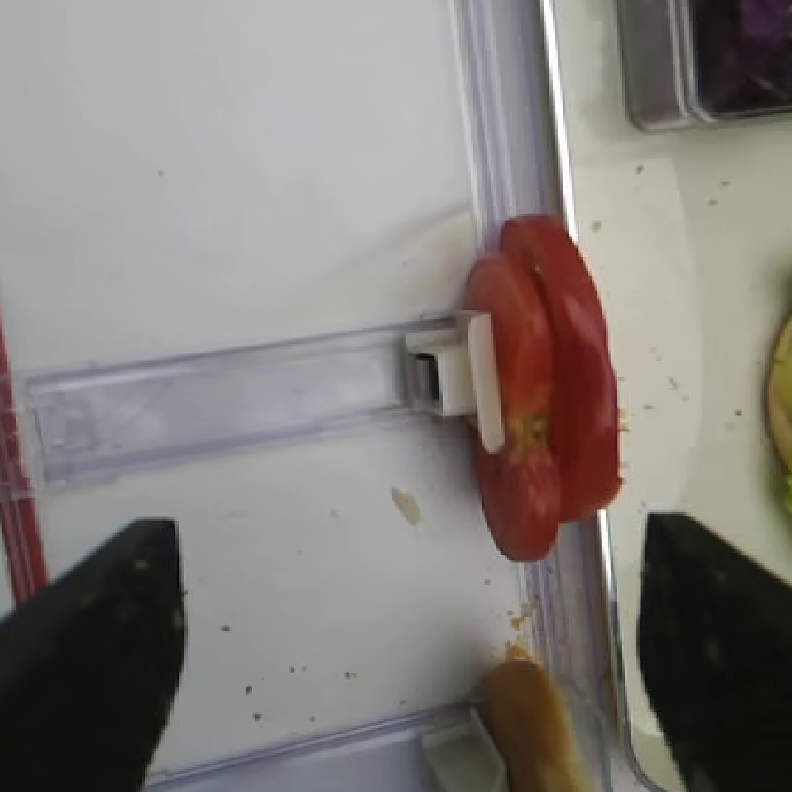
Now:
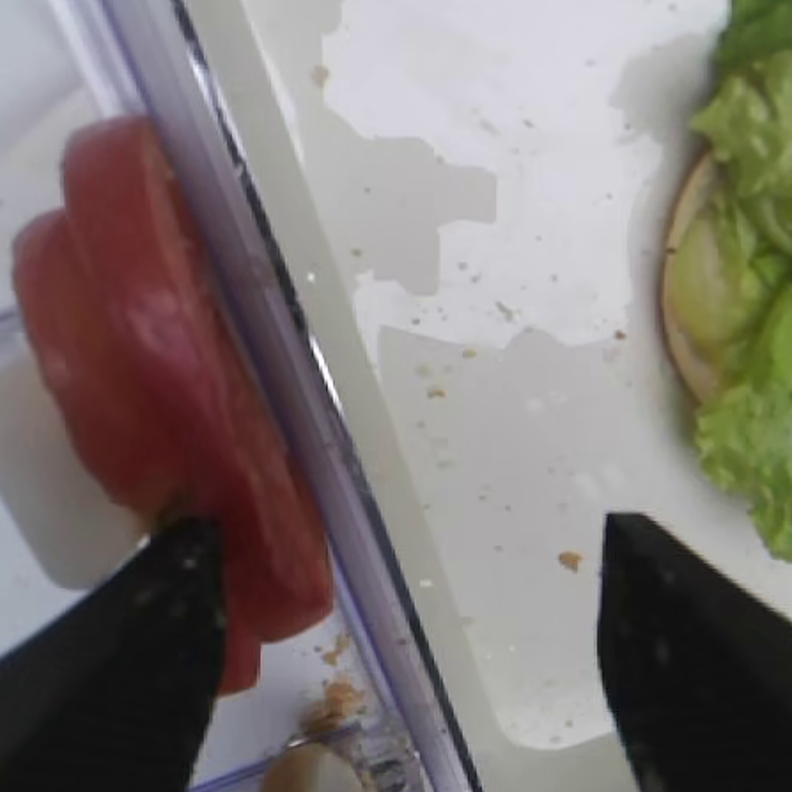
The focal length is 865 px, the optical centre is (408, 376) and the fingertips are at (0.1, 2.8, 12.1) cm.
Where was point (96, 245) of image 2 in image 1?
[548, 266]
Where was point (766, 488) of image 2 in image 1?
out of view
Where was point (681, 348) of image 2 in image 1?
[780, 421]
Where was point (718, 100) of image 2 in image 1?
out of view
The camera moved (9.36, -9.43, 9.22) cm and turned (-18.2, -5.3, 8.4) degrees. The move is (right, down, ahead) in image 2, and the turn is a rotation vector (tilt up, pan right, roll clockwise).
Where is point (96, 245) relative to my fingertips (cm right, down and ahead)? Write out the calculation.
In image 1: (548, 266)
Lens distortion: small
Without the rotation = (548, 266) rotated by (18.2, 5.3, -8.4) degrees = (609, -70)
Parallax in x = 609 - 96 = 513 px
Pixels from centre = 609 - 408 = 201 px
Depth = (focal length * move right - pixels from centre * move ahead) / parallax = (865 * 9.36 - 201 * 9.22) / 513 = (8096.4 - 1853.22) / 513 = 6243.18 / 513 = 12.2 cm
Right of the camera = (x - centre x) * depth / focal length = (96 - 408) * 12.2 / 865 = -4.4 cm
Down from the camera = (y - centre y) * depth / focal length = (245 - 376) * 12.2 / 865 = -1.8 cm
Offset = (right, down, depth) - fingertips = (-4.4, -1.8, 12.2) - (0.1, 2.8, 12.1) = (-4.5, -4.6, 0.1) cm
Between the fingers? no
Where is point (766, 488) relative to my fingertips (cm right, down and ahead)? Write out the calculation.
In image 1: out of view, so can't triangulate
Depth ~ 19.6 cm
Right of the camera = (x - centre x) * depth / focal length = (766 - 408) * 19.6 / 865 = 8.1 cm
Down from the camera = (y - centre y) * depth / focal length = (488 - 376) * 19.6 / 865 = 2.5 cm
Offset = (right, down, depth) - fingertips = (8.1, 2.5, 19.6) - (0.1, 2.8, 12.1) = (8.0, -0.3, 7.5) cm
Between the fingers? no
